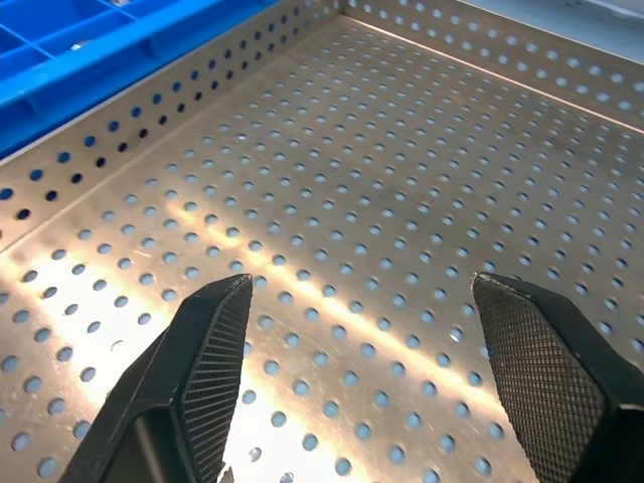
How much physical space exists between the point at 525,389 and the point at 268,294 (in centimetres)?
14.7

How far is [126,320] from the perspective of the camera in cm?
19.6

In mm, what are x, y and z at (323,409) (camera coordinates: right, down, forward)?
(3, 76, 178)

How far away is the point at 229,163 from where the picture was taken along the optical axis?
0.850ft

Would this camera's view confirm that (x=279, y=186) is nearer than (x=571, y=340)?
No

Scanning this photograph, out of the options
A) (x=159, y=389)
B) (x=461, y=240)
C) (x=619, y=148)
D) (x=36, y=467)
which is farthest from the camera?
(x=619, y=148)

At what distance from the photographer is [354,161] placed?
0.879ft

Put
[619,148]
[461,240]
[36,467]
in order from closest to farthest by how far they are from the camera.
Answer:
[36,467] < [461,240] < [619,148]

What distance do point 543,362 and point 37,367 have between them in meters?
0.20

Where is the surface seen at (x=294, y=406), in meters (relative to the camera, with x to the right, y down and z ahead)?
(-0.010, 0.075, 0.177)

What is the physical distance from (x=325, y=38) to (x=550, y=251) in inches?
10.10

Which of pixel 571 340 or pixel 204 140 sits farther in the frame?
pixel 204 140

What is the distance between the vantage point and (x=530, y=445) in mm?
74

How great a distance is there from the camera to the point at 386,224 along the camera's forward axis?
23.9 cm

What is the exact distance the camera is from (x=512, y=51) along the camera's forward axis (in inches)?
12.86

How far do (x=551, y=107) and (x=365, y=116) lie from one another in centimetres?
15.3

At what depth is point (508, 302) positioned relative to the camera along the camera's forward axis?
8.5 centimetres

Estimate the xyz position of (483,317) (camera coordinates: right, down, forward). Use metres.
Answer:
(0.041, 0.019, 0.098)

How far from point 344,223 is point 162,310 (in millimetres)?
111

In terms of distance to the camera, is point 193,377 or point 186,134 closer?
point 193,377

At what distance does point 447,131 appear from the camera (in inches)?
11.52

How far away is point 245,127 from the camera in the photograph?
0.918 feet

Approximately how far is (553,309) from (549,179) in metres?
0.23
